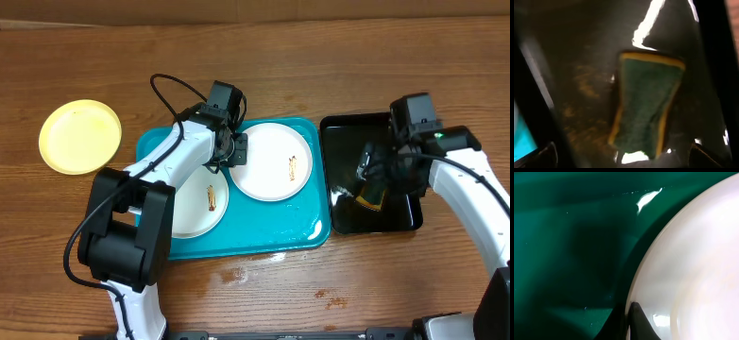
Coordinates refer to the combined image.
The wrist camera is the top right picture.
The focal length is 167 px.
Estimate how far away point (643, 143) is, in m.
0.155
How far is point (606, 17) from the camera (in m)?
0.158
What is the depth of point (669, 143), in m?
0.179
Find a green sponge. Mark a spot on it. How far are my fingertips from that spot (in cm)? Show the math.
Where the fingertips would meet: pixel (621, 151), depth ≈ 9.5 cm
Green sponge: pixel (645, 104), depth ≈ 14.7 cm
Forward = object depth - fingertip depth = 14.7 - 9.5 = 5.2 cm
Right of the fingertips ≈ 2.1 cm
Down from the fingertips ≈ -2.3 cm
Distance = √(forward² + right² + down²) = √(5.2² + 2.1² + (-2.3)²) = 6.1 cm
